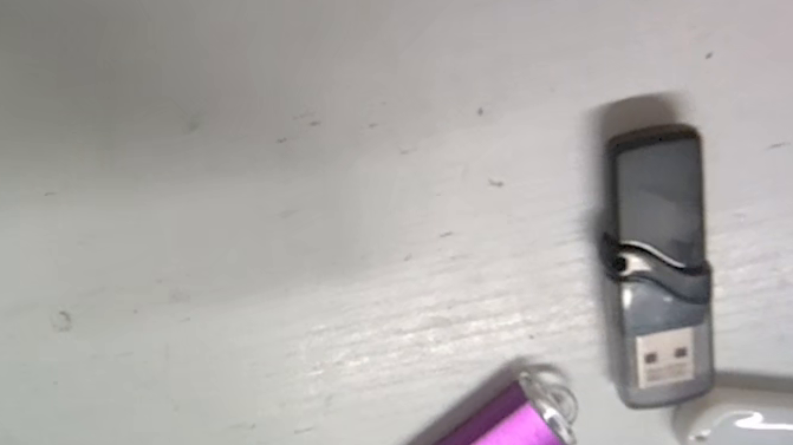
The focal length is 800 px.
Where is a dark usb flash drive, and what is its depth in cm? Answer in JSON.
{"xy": [654, 242], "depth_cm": 14.9}
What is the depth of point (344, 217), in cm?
15.1
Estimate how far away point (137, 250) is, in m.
0.150
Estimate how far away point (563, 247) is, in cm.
15.6
